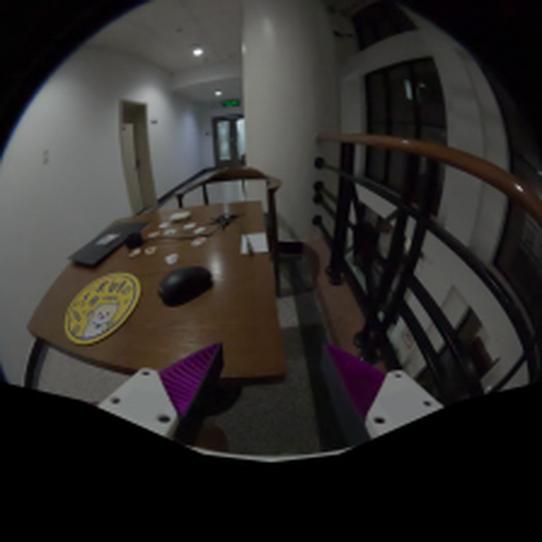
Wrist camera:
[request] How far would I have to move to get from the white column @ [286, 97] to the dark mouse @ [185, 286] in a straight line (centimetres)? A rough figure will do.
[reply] 155 centimetres or so.
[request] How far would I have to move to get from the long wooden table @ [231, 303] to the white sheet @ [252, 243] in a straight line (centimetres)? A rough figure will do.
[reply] 22 centimetres or so.
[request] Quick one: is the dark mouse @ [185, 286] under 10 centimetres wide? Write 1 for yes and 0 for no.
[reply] 1
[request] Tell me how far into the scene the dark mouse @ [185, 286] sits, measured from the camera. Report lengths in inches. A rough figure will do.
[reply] It's 14 inches away.
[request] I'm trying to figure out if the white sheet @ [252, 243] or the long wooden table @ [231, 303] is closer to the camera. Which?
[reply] The closer one is the long wooden table.
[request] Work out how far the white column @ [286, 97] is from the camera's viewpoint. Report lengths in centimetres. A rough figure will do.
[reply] About 116 centimetres from the camera.
